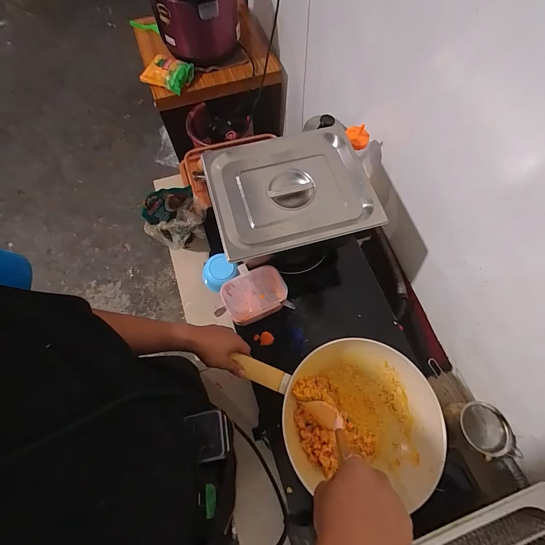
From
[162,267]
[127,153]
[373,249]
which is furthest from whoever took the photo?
[127,153]

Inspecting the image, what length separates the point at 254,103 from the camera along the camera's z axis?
1.089 metres

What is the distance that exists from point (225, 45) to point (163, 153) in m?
0.581

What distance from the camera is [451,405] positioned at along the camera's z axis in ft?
2.213

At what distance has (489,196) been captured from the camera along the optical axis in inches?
21.01

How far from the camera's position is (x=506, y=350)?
56.8cm

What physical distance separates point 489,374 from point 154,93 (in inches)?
52.88

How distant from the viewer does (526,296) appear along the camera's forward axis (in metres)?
0.491

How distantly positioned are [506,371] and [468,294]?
0.539 feet

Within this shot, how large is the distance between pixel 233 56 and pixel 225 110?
216 millimetres

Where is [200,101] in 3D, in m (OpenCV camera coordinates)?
(-0.273, -0.647, 1.116)

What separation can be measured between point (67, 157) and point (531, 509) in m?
2.212

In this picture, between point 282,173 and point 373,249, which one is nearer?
point 282,173

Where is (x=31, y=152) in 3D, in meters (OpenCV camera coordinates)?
(-1.335, -0.663, 1.634)

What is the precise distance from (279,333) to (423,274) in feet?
1.289

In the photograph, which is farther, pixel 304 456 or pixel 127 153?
pixel 127 153

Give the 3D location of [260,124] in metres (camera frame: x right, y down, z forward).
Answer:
(-0.044, -0.547, 1.092)

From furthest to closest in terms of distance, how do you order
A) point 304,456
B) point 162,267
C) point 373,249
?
point 162,267, point 373,249, point 304,456

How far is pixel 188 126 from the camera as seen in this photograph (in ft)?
3.579

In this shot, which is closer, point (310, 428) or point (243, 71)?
point (310, 428)

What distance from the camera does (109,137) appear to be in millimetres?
1707

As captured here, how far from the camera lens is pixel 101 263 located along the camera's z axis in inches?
57.73

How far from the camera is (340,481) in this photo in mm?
301
